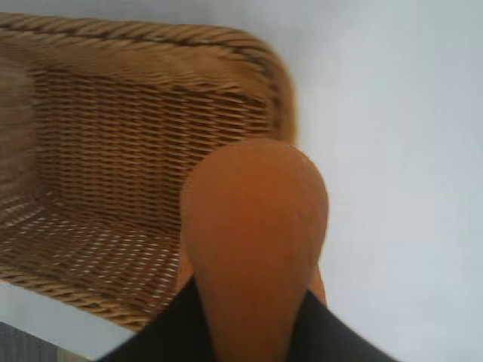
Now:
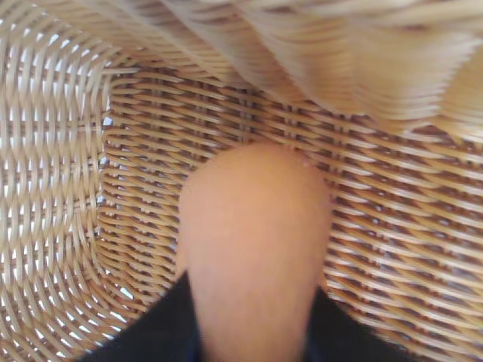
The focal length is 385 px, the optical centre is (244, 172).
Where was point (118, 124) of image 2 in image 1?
[41, 102]
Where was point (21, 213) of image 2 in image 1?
out of view
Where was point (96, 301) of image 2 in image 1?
[42, 208]
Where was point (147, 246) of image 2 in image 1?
[68, 171]
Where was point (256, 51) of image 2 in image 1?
[83, 55]
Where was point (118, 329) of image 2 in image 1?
on the gripper
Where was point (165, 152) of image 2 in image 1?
[69, 115]
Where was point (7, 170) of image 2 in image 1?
out of view
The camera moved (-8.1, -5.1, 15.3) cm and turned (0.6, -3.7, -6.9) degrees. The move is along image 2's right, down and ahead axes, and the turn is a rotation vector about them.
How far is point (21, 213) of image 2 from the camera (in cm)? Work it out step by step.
In image 1: out of view, so can't triangulate
Estimated depth ≈ 17.6 cm
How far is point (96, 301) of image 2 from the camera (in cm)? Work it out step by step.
In image 1: (42, 208)
Lens distortion: small
Without the rotation = (42, 208) rotated by (-0.6, 3.7, 6.9) degrees = (70, 189)
Disparity in y = 189 − 301 = -112 px
Pixels from centre = 189 − 172 = 17 px
Depth = (focal length × move down − pixels from centre × move ahead) ÷ disparity = (385 × (-5.1) − 17 × 15.3) ÷ (-112) = (-1963.5 − 260.1) ÷ (-112) = -2223.6 ÷ (-112) = 19.9 cm
